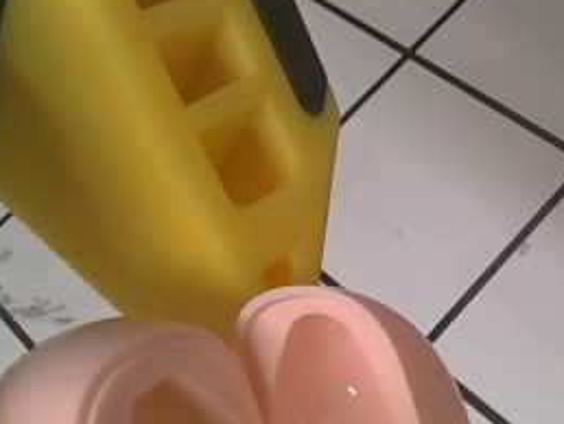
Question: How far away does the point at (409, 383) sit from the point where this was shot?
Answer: 8.2 centimeters.

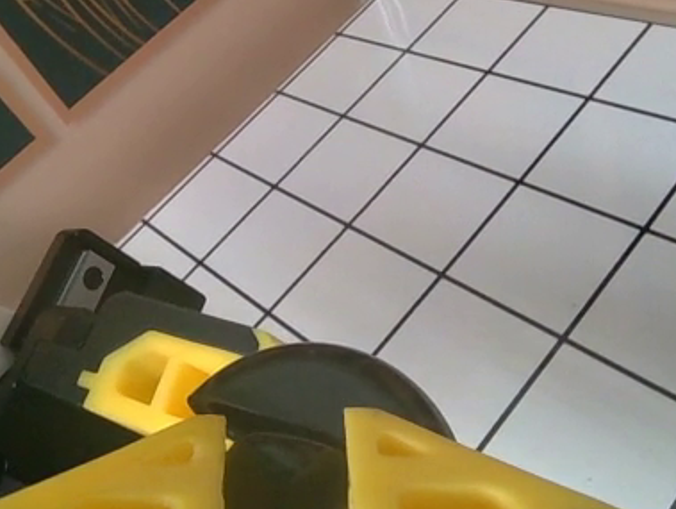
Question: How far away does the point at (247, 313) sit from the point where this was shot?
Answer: 58.0 centimeters.

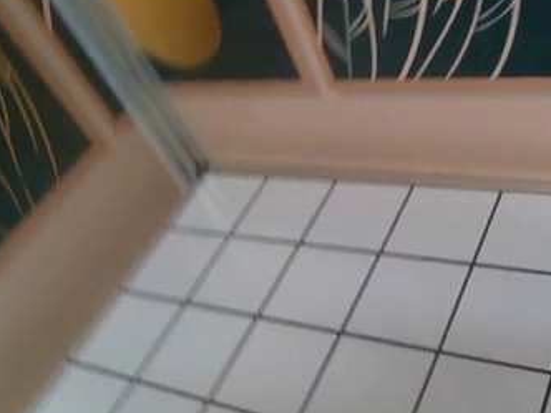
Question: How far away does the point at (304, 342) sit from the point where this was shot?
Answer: 62.1 centimeters.

